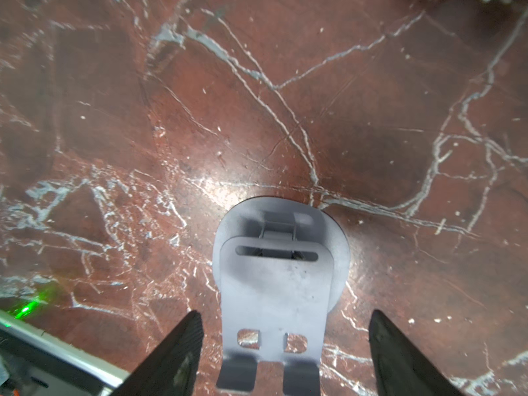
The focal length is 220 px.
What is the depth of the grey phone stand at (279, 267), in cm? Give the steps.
True size ≈ 9.3 cm
Edge pixels: (271, 362), (286, 199)
Size in pixels = √((286 - 271)² + (362 - 199)²) = 164 px
Depth = focal length · true size / size in pixels = 220 · 9.3 / 164 = 12.5 cm
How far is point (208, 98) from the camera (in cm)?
11.3
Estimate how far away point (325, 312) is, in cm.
12.3
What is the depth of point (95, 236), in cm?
14.6
